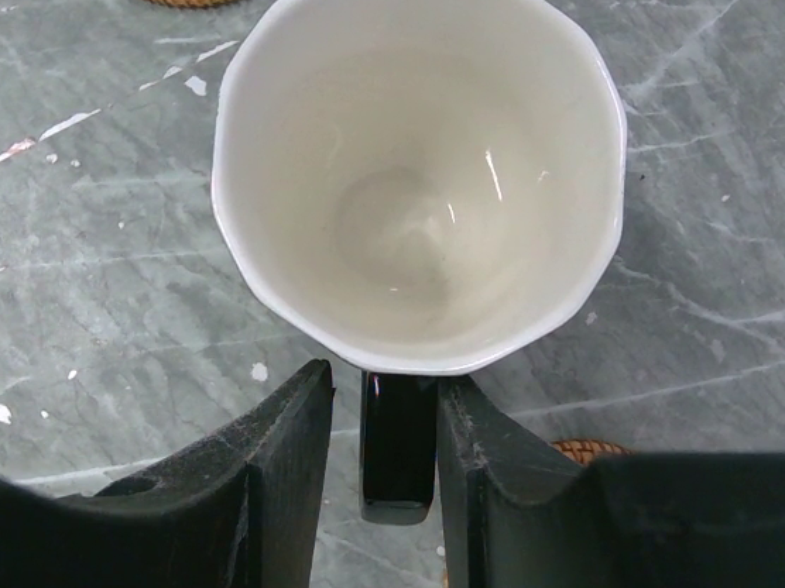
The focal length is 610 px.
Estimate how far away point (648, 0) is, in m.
0.250
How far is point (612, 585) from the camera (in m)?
0.032
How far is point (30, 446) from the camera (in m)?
0.224
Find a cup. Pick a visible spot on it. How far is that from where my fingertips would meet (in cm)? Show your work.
Where the fingertips would meet: at (382, 377), depth ≈ 14.9 cm
Cup: at (442, 133), depth ≈ 16.7 cm
Ahead = object depth − fingertip depth = 16.7 − 14.9 = 1.8 cm
Right of the fingertips ≈ 1.6 cm
Down from the fingertips ≈ -6.4 cm
Distance = √(ahead² + right² + down²) = √(1.8² + 1.6² + (-6.4)²) = 6.8 cm
